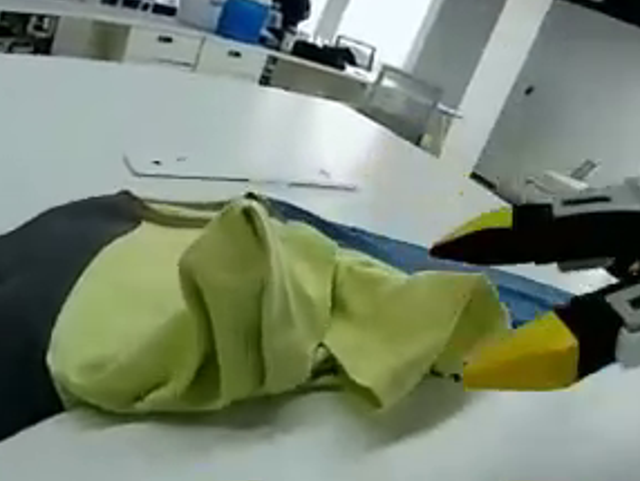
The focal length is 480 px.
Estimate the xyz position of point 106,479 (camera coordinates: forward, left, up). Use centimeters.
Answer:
(15.4, 8.7, -9.0)

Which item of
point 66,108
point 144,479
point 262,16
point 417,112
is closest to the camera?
point 144,479

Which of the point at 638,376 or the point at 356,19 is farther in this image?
the point at 356,19

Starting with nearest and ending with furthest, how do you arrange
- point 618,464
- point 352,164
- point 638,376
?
point 618,464 → point 638,376 → point 352,164

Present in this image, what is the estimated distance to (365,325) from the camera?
0.273 metres

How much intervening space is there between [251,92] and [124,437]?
890 mm

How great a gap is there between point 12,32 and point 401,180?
4.452 meters

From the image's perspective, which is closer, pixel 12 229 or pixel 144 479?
pixel 144 479

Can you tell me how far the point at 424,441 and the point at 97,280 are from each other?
203 millimetres

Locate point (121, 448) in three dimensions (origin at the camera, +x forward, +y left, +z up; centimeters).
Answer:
(17.0, 8.5, -8.3)

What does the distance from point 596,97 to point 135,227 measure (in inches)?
199.77

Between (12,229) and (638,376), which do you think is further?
(638,376)

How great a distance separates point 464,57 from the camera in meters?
4.009

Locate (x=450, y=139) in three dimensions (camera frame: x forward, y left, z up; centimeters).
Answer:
(421.7, -119.6, 95.7)

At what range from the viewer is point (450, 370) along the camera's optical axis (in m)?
0.280

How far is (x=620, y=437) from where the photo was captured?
0.285 m

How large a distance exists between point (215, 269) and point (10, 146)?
1.120ft

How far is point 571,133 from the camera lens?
4.341 m

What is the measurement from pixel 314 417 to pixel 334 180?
40.6cm

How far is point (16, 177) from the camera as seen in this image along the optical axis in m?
0.336

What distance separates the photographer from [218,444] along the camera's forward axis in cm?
19.1

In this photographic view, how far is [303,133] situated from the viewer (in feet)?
2.558

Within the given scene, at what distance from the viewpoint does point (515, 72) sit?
424.8 cm
